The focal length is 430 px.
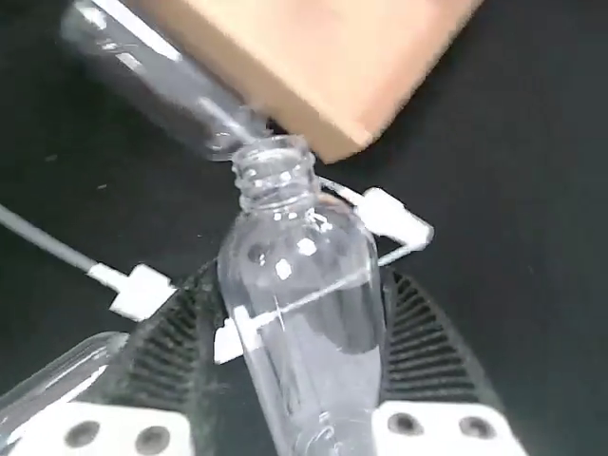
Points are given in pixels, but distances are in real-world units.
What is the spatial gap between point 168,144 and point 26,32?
0.090 meters

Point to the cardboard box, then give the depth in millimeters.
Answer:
(313, 66), 258 millimeters

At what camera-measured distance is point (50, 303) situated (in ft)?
0.717

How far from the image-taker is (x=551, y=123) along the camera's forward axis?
11.57 inches

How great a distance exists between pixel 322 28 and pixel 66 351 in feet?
0.749

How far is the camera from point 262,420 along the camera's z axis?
0.239m

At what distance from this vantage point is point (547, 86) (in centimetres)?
29.5

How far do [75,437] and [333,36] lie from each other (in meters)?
0.248

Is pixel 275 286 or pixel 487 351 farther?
pixel 487 351

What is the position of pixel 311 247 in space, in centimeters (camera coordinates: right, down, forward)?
(0.3, 0.6, 11.1)

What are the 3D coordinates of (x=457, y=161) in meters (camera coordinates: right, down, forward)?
(0.101, -0.040, 0.275)

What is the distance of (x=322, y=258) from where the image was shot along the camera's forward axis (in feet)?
0.363

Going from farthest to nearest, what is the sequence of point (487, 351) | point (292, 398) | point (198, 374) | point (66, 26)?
point (487, 351)
point (66, 26)
point (292, 398)
point (198, 374)

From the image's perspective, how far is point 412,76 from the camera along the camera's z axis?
23.1cm

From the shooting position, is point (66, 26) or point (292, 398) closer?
point (292, 398)

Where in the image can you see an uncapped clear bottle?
(290, 257)

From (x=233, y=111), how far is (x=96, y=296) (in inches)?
4.66

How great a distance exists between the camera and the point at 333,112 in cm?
20.3

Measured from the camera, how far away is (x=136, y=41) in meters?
0.204
